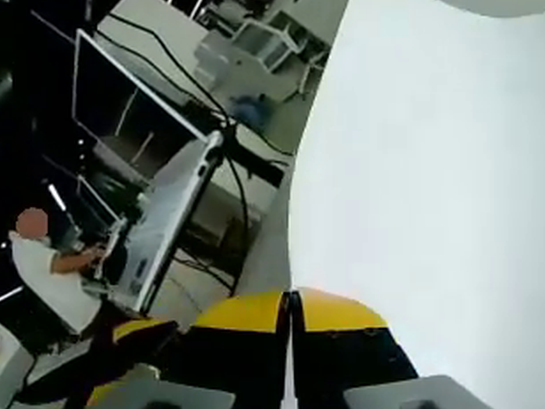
(1) I need to know: is the spot at pixel <538, 84> nearer the camera than the spot at pixel <501, 367> is?
A) No
B) Yes
Solution: A
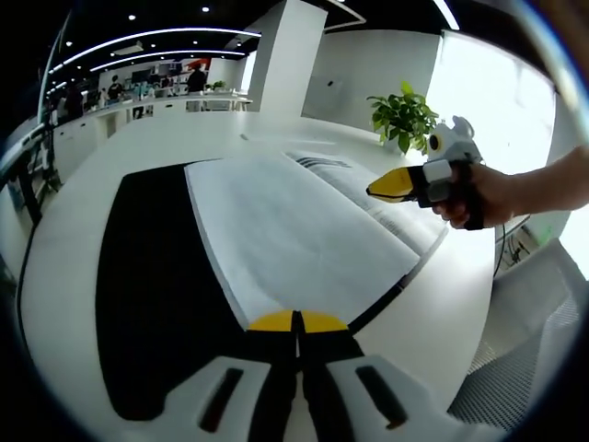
(2) I need to know: is the spot at pixel <228, 145> nearer the camera than the spot at pixel <339, 127> is?
A) No
B) Yes
Solution: B
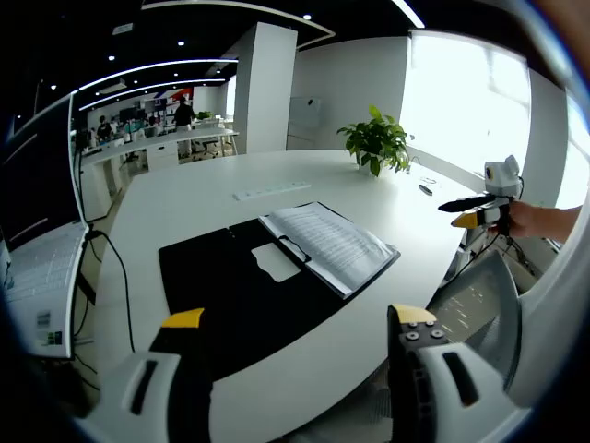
(3) I need to know: is the spot at pixel <348, 64> nearer the camera than the spot at pixel <307, 236> is?
A) Yes
B) No
Solution: B
